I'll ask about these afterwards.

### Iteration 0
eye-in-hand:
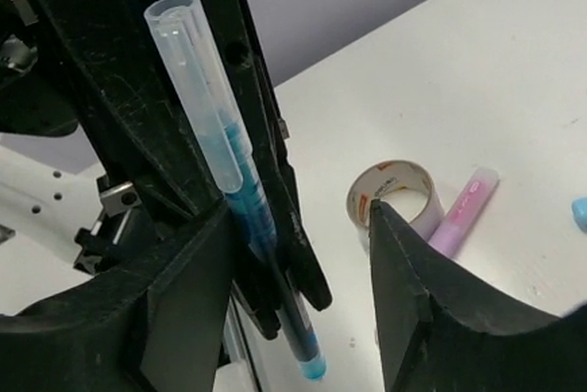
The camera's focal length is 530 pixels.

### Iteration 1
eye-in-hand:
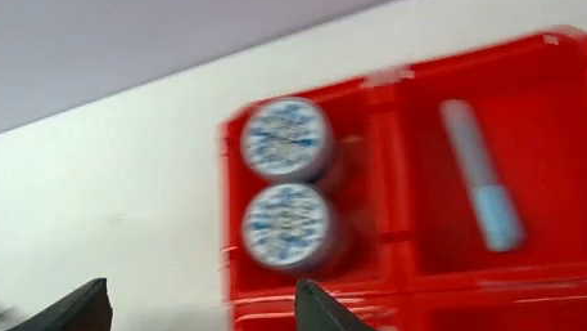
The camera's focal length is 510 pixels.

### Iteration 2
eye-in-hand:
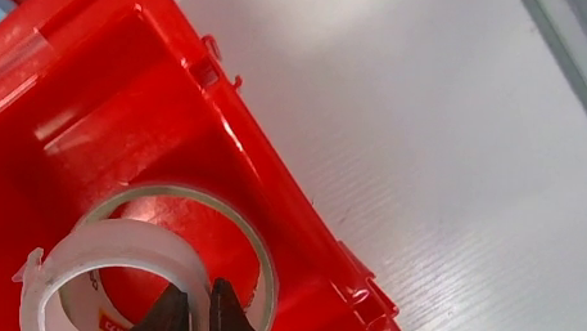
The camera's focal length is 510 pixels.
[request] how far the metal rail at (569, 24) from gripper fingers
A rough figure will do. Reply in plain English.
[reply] About 20 cm.
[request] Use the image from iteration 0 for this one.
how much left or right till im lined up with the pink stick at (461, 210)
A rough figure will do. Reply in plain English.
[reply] I'd say 13 cm right.
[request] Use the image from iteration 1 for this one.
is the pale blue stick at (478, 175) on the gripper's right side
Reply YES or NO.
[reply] YES
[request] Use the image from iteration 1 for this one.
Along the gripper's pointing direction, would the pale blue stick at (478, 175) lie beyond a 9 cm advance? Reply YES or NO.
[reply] YES
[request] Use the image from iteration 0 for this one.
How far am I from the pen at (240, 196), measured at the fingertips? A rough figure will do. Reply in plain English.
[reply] The pen at (240, 196) is 2 cm away.
